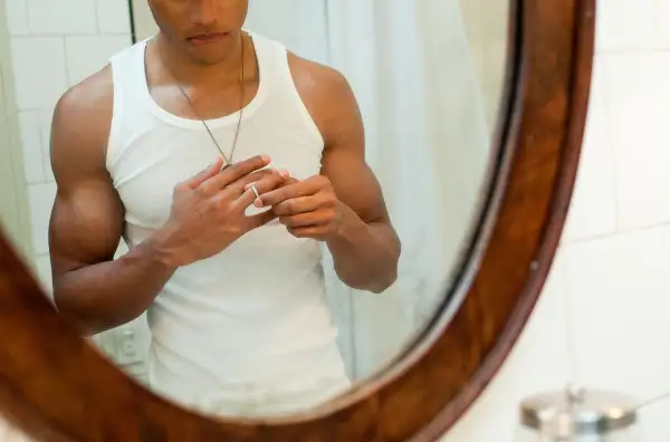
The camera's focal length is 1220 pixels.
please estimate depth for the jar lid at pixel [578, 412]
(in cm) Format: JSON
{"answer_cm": 99.5}
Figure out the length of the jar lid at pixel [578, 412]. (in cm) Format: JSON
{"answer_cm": 9.3}
